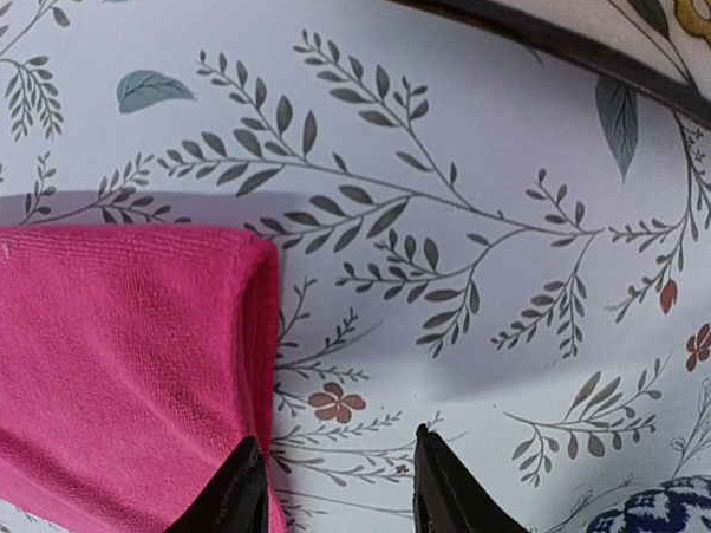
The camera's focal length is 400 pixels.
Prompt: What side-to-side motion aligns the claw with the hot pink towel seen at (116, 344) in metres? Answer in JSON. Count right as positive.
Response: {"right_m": -0.061}

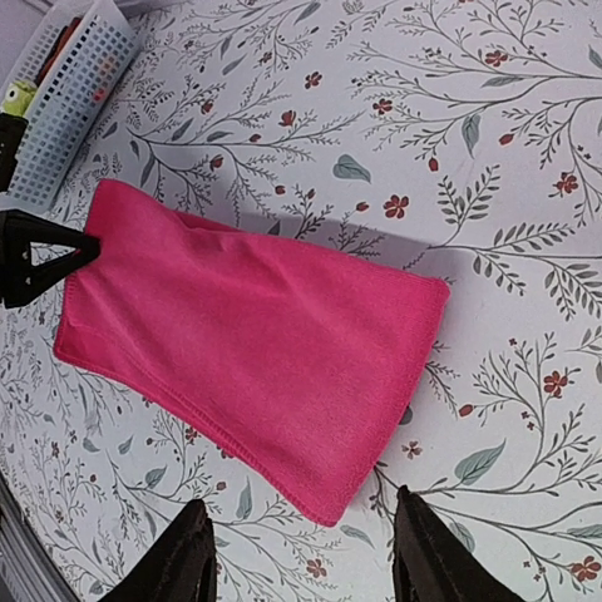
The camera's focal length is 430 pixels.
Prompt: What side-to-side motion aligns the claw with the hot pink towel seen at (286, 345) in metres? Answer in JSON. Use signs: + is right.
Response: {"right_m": -0.008}

